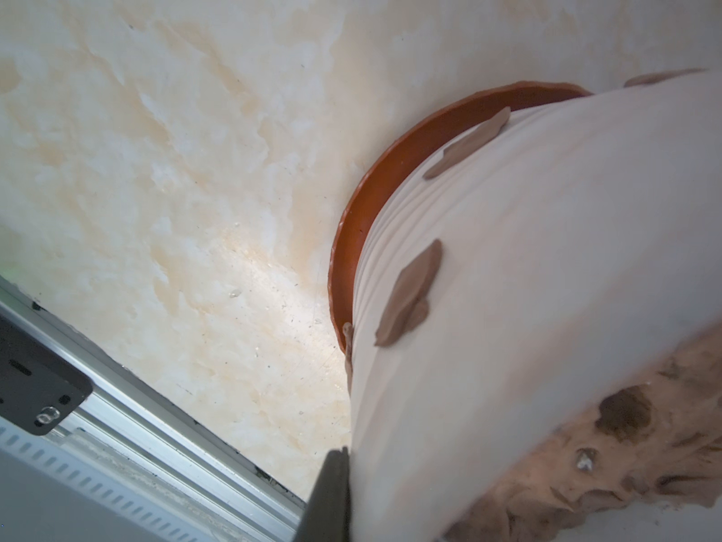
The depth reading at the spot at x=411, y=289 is 8.7 centimetres.
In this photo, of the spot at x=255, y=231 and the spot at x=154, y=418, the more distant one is the spot at x=154, y=418.
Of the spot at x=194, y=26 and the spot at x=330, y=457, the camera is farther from the spot at x=194, y=26.
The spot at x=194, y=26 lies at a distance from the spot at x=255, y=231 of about 10.3 centimetres.
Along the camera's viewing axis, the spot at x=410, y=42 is 16.5 centimetres out.
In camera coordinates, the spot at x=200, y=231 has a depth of 19.5 centimetres.
